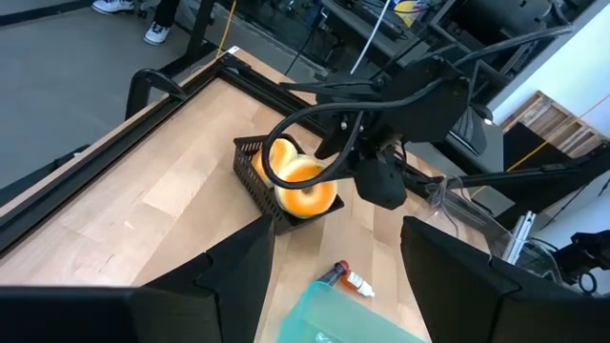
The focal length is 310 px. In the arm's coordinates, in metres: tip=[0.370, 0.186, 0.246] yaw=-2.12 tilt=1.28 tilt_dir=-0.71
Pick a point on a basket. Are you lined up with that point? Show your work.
Basket: pixel (249, 144)
Spot straight below the gripper: below the image
Error right in the image ≈ -0.007 m
Error up in the image ≈ 0.309 m
Image right, in the arm's axes = (cos(yaw), sin(yaw)) = (cos(-2.12), sin(-2.12)) = (-0.522, -0.853)
Image up, in the arm's axes = (-sin(yaw), cos(yaw)) = (0.853, -0.522)
Move = error right × image right + error up × image up = -0.007 × (-0.522, -0.853) + 0.309 × (0.853, -0.522) = (0.267, -0.155) m
Goal = tip + move = (0.370, 0.186) + (0.267, -0.155) = (0.637, 0.031) m
Length of the move = √(0.267² + (-0.155)²) = 0.309 m
Lined up (within 0.02 m)? 0.309 ≥ 0.02, so no
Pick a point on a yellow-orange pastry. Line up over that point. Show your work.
Yellow-orange pastry: pixel (282, 153)
Spot straight below the gripper: below the image
Error right in the image ≈ 0.032 m
Error up in the image ≈ 0.259 m
Image right, in the arm's axes = (cos(yaw), sin(yaw)) = (cos(-2.12), sin(-2.12)) = (-0.522, -0.853)
Image up, in the arm's axes = (-sin(yaw), cos(yaw)) = (0.853, -0.522)
Move = error right × image right + error up × image up = 0.032 × (-0.522, -0.853) + 0.259 × (0.853, -0.522) = (0.204, -0.162) m
Goal = tip + move = (0.370, 0.186) + (0.204, -0.162) = (0.574, 0.024) m
Length of the move = √(0.204² + (-0.162)²) = 0.260 m
Lined up already (within 0.02 m)? 0.260 ≥ 0.02, so no
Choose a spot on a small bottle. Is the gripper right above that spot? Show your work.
Small bottle: pixel (353, 280)
Spot straight below the gripper: below the image
Error right in the image ≈ 0.190 m
Error up in the image ≈ 0.170 m
Image right, in the arm's axes = (cos(yaw), sin(yaw)) = (cos(-2.12), sin(-2.12)) = (-0.522, -0.853)
Image up, in the arm's axes = (-sin(yaw), cos(yaw)) = (0.853, -0.522)
Move = error right × image right + error up × image up = 0.190 × (-0.522, -0.853) + 0.170 × (0.853, -0.522) = (0.046, -0.251) m
Goal = tip + move = (0.370, 0.186) + (0.046, -0.251) = (0.416, -0.065) m
Length of the move = √(0.046² + (-0.251)²) = 0.255 m
Lined up (within 0.02 m)? 0.255 ≥ 0.02, so no
